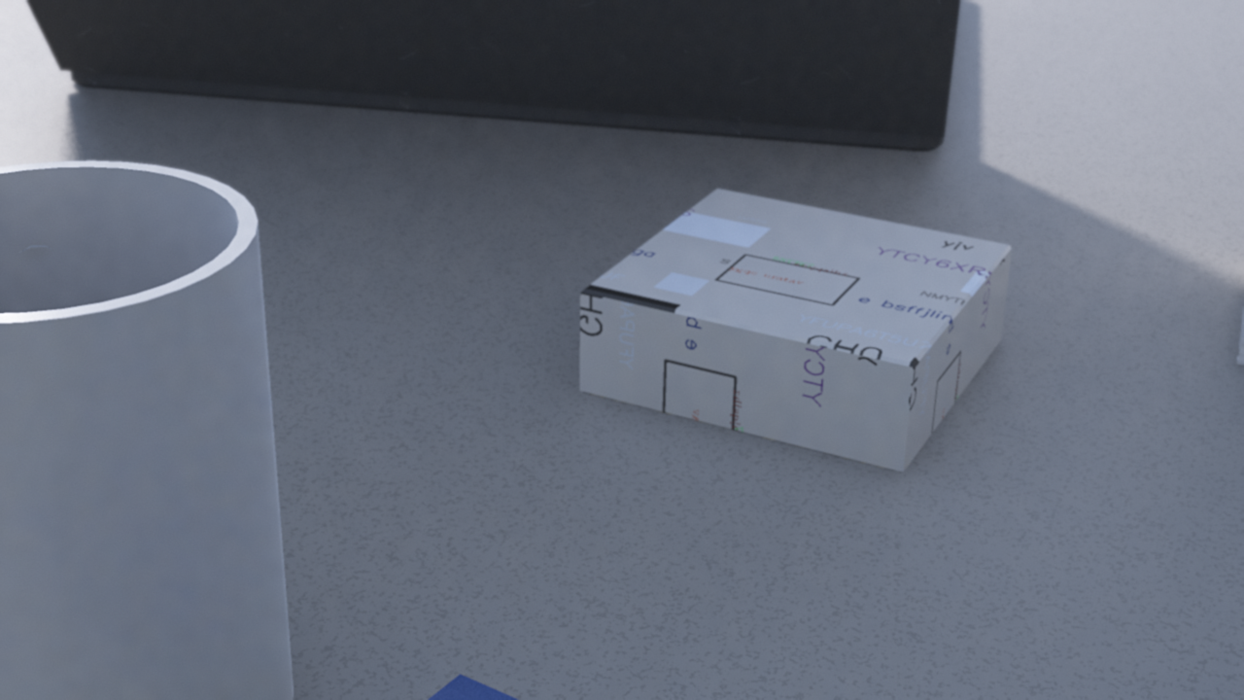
[request] I'd like the distance from the camera to the laptop @ (x=543, y=60). (Unit: centimetres)
[reply] Depth: 61.0 centimeters.
[request] I'd like the distance from the camera to the spot at pixel (x=111, y=156). (Unit: centimetres)
[reply] Depth: 59.7 centimeters.
[request] I'd like the distance from the camera to the mug @ (x=136, y=440). (Unit: centimetres)
[reply] Depth: 27.0 centimeters.
[request] I'd like the distance from the camera to the box @ (x=797, y=325). (Unit: centimetres)
[reply] Depth: 41.7 centimeters.
[request] I'd like the distance from the camera to the spot at pixel (x=943, y=280). (Unit: centimetres)
[reply] Depth: 44.3 centimeters.
